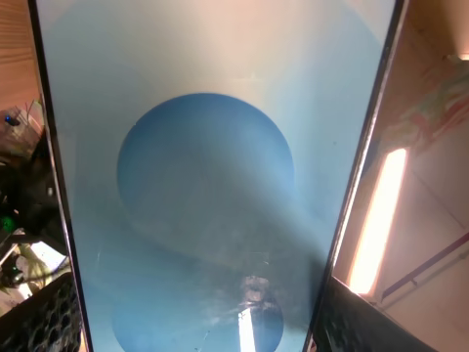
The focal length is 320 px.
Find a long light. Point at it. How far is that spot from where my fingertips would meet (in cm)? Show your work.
Where the fingertips would meet: at (195, 289), depth ≈ 9.5 cm
Long light: at (374, 225), depth ≈ 209.7 cm
Ahead = object depth - fingertip depth = 209.7 - 9.5 = 200.2 cm
Right of the fingertips ≈ 117.2 cm
Down from the fingertips ≈ 28.9 cm
Straight-line distance = √(ahead² + right² + down²) = √(200.2² + 117.2² + 28.9²) = 233.8 cm
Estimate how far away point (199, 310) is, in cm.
9.1
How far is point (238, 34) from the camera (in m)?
0.061
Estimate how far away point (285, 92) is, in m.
0.065
